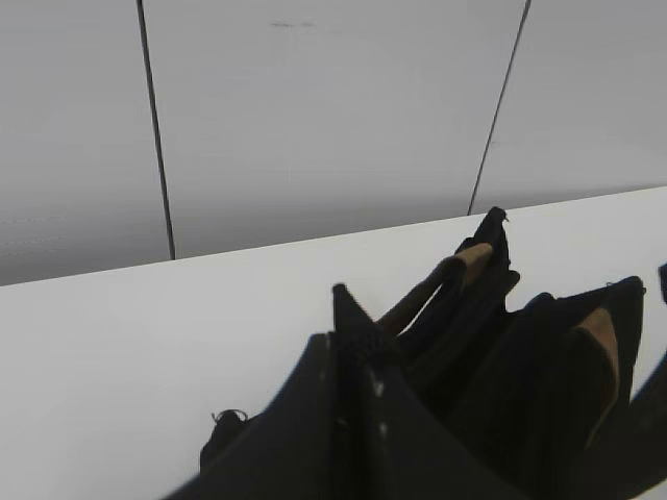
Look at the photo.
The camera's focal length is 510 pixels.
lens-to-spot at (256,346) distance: 0.456 m
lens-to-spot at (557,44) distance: 0.610 m
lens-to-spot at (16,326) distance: 0.466 m
